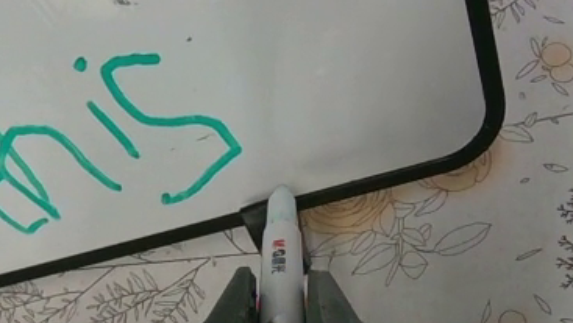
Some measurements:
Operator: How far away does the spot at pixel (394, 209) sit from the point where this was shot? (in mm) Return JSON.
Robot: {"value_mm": 241}
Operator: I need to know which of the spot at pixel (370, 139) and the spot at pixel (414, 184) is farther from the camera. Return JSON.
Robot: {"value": "spot at pixel (414, 184)"}
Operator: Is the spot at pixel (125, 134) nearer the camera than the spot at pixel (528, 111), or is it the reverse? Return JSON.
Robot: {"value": "spot at pixel (125, 134)"}
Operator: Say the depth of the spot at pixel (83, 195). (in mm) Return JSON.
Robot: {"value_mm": 221}
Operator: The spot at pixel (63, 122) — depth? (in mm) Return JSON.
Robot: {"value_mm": 205}
